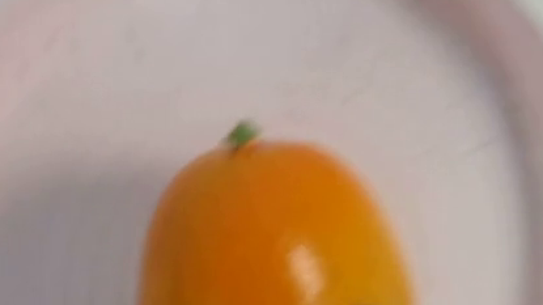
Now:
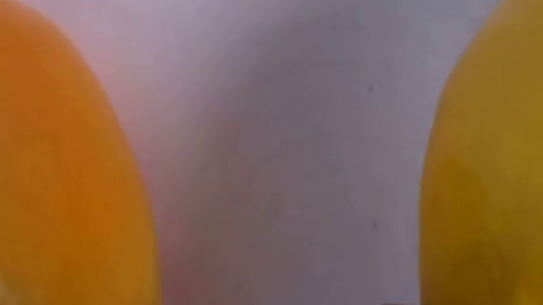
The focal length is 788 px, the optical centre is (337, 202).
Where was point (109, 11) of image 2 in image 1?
[50, 117]
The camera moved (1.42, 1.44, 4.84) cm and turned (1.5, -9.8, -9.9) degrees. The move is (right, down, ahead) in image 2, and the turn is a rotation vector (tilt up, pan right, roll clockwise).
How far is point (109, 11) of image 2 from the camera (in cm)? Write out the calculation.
Same point in image 1: (50, 117)
Lens distortion: small
Corrected for the turn = (50, 117) rotated by (-1.5, 9.8, 9.9) degrees = (211, 107)
Disparity in x = 211 - 109 = 102 px
Pixels from centre = 211 - 337 = -126 px
Depth = (focal length · move right - pixels from centre · move ahead) / disparity = (788 · 1.42 - (-126) · 4.84) / 102 = (1118.96 - (-609.84)) / 102 = 1728.8 / 102 = 16.9 cm
